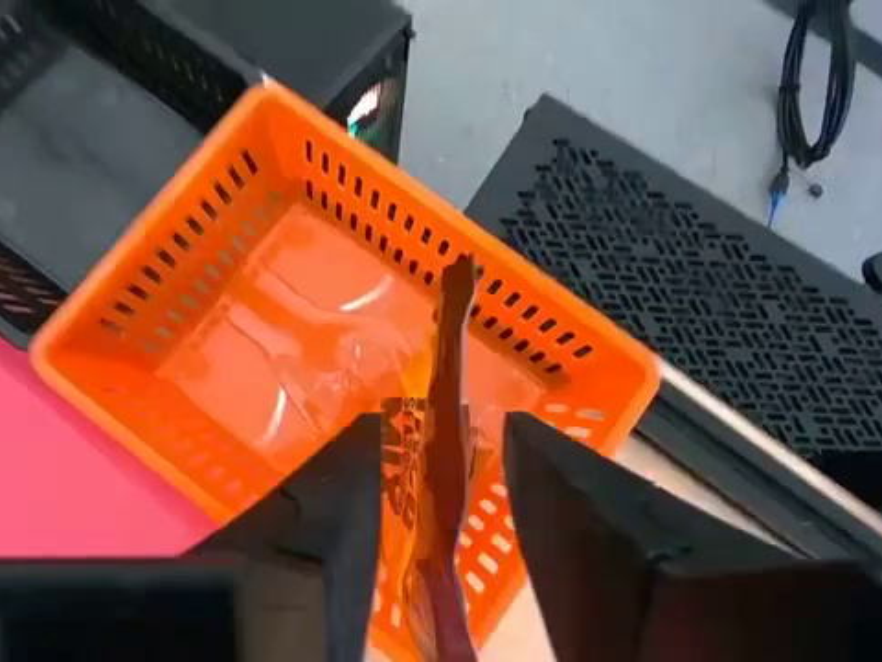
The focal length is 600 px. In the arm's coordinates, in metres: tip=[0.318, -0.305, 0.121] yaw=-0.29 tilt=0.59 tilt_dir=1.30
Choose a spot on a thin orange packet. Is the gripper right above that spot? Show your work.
Thin orange packet: at (440, 414)
Going straight down, the gripper lands at: (440, 435)
Gap right in the picture ≈ 0.000 m
Gap up in the picture ≈ 0.004 m
Picture right, in the arm's axes = (cos(yaw), sin(yaw)) = (cos(-0.29), sin(-0.29)) = (0.958, -0.286)
Picture up, in the arm's axes = (-sin(yaw), cos(yaw)) = (0.286, 0.958)
Move = gap right × picture right + gap up × picture up = 0.000 × (0.958, -0.286) + 0.004 × (0.286, 0.958) = (0.001, 0.004) m
New position = tip + move = (0.318, -0.305) + (0.001, 0.004) = (0.319, -0.301) m
Length of the move = √(0.001² + 0.004²) = 0.004 m
Lined up (within 0.02 m)? 0.004 < 0.02, so yes
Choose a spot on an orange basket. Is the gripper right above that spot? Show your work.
Orange basket: at (342, 376)
Going straight down, the gripper lands at: (440, 435)
Gap right in the picture ≈ -0.027 m
Gap up in the picture ≈ 0.028 m
Picture right, in the arm's axes = (cos(yaw), sin(yaw)) = (cos(-0.29), sin(-0.29)) = (0.958, -0.286)
Picture up, in the arm's axes = (-sin(yaw), cos(yaw)) = (0.286, 0.958)
Move = gap right × picture right + gap up × picture up = -0.027 × (0.958, -0.286) + 0.028 × (0.286, 0.958) = (-0.018, 0.035) m
New position = tip + move = (0.318, -0.305) + (-0.018, 0.035) = (0.300, -0.270) m
Length of the move = √((-0.018)² + 0.035²) = 0.039 m
Lined up (within 0.02 m)? 0.039 ≥ 0.02, so no
